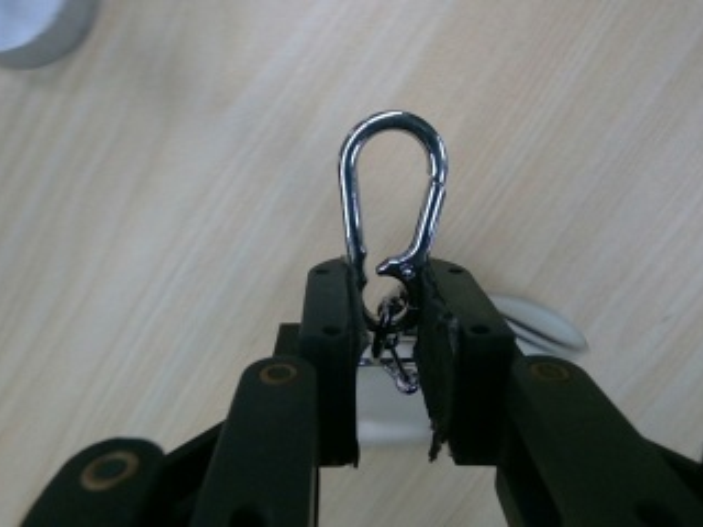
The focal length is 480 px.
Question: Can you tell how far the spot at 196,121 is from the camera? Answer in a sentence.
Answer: I'd estimate 0.177 m.

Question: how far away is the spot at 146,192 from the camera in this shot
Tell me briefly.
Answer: Somewhere near 0.179 m.

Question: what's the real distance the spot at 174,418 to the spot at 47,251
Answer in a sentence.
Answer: It comes to 0.081 m.

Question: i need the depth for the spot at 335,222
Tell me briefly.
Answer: Around 0.179 m.

